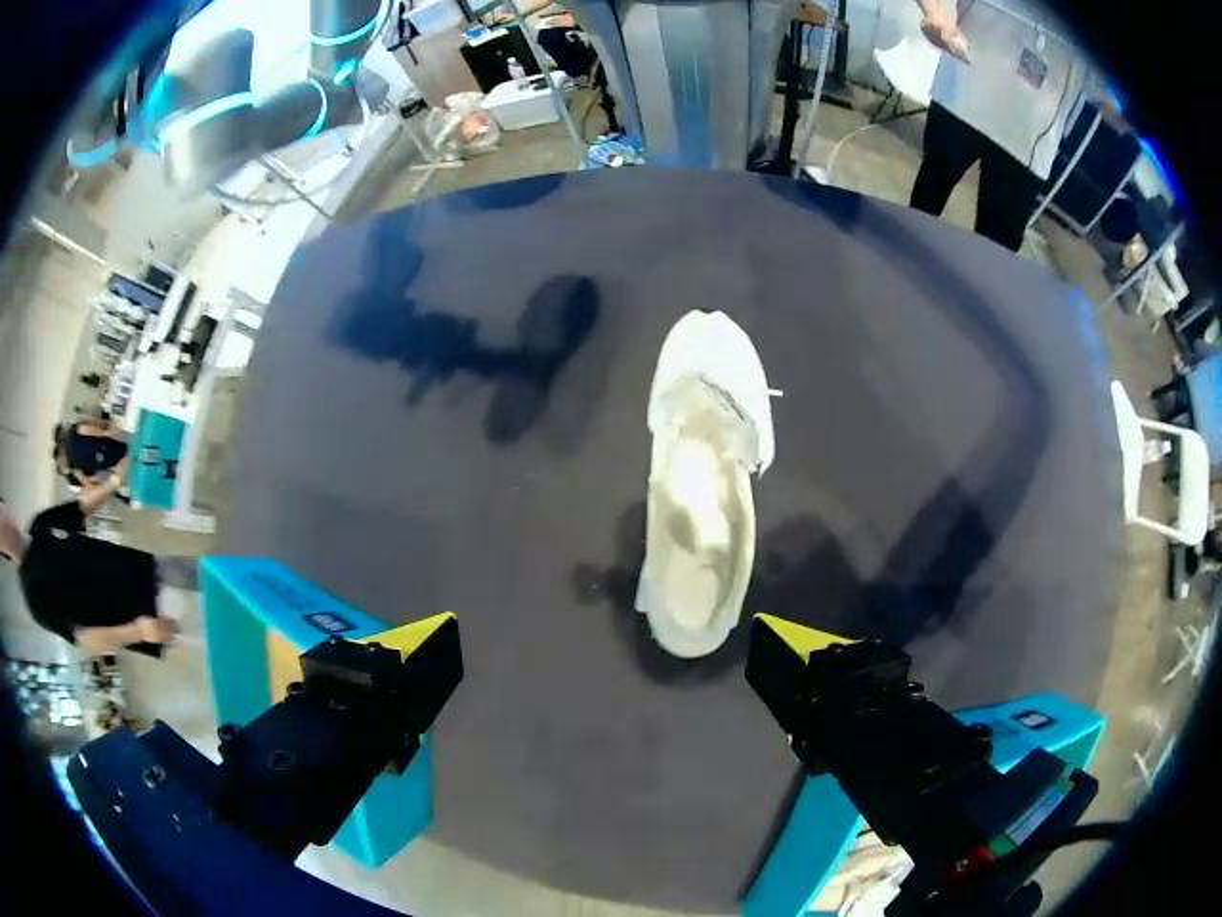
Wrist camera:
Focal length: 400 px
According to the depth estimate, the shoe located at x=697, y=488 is 0.264 m from the camera.
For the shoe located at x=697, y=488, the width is 0.069 m.
